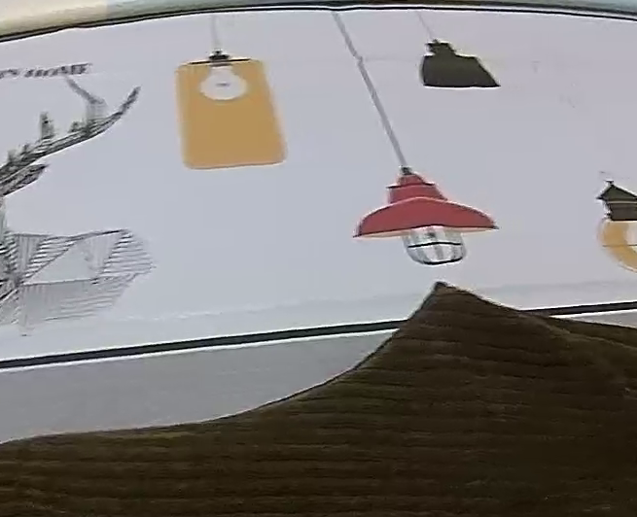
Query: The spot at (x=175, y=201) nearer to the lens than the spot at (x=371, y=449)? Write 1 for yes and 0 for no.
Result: 0
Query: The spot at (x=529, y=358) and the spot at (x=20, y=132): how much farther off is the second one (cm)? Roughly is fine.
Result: 15 cm.
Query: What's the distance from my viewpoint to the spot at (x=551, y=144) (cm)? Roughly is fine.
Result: Estimated at 47 cm.
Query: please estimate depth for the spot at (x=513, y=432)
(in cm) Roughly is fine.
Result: That's 28 cm.
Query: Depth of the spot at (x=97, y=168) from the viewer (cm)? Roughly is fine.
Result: Roughly 42 cm from the viewpoint.
